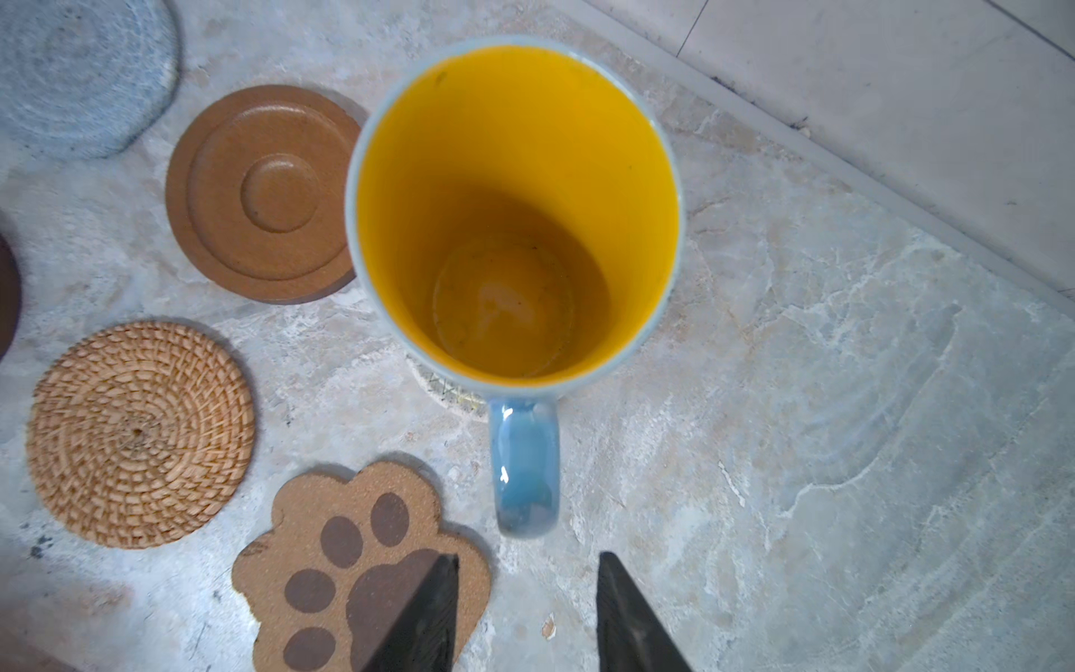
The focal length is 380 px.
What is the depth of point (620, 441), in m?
0.215
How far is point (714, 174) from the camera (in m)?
0.231
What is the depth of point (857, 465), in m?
0.224
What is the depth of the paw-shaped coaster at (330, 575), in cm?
19.0
